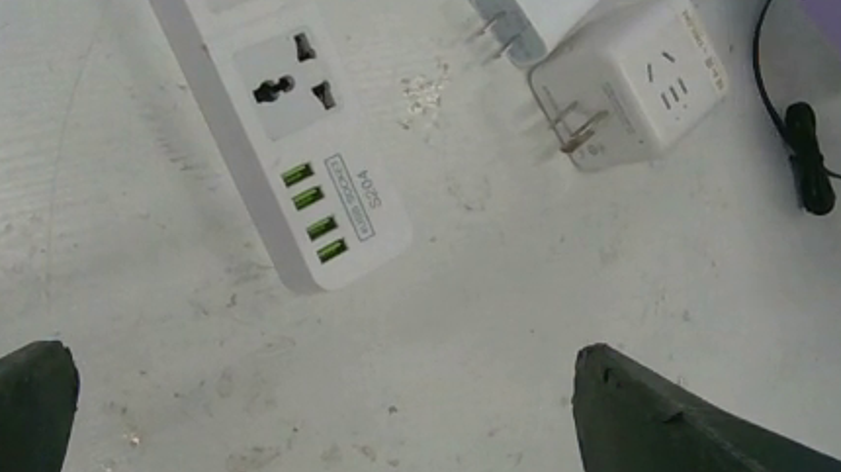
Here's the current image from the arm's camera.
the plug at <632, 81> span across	76 millimetres
